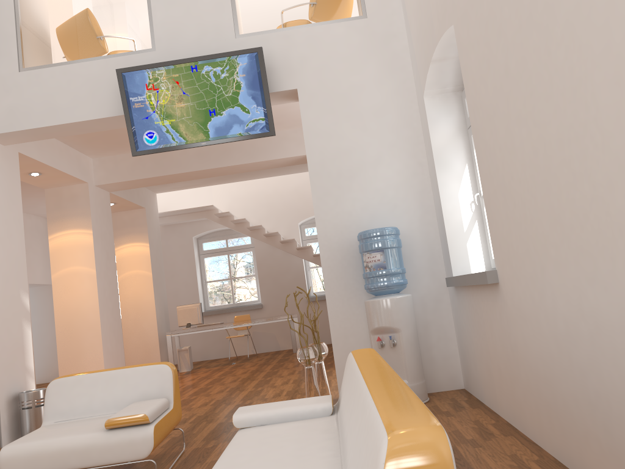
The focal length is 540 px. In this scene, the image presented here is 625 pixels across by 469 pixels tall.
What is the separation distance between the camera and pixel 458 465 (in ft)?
9.43

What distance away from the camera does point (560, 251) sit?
2.36 metres

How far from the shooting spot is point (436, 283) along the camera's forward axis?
4.96m

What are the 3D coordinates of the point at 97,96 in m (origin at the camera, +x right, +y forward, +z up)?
(-2.12, 5.33, 1.36)

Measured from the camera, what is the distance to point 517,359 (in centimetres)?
318

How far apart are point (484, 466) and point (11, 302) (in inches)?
187

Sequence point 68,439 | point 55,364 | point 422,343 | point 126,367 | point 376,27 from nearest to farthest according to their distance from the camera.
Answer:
point 68,439, point 126,367, point 422,343, point 376,27, point 55,364

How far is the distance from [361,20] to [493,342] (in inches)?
131

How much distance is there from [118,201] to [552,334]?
7.84 meters

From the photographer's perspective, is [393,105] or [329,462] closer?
[329,462]

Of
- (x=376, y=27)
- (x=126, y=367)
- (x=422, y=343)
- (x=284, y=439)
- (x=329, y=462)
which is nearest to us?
(x=329, y=462)

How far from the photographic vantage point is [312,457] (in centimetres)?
210

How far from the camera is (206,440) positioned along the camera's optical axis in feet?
13.8

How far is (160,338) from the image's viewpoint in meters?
9.62

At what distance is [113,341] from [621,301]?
7.09m

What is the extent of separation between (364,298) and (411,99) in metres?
1.95

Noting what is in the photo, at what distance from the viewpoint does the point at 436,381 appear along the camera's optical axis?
15.9ft

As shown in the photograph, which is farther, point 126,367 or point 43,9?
point 43,9

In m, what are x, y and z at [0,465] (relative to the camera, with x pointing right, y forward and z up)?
(-1.83, 3.18, -1.36)

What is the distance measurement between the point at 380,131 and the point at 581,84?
10.6 feet

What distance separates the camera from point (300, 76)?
5244mm

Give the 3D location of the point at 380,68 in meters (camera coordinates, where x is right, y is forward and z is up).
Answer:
(0.66, 5.21, 1.60)

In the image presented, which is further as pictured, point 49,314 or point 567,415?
point 49,314
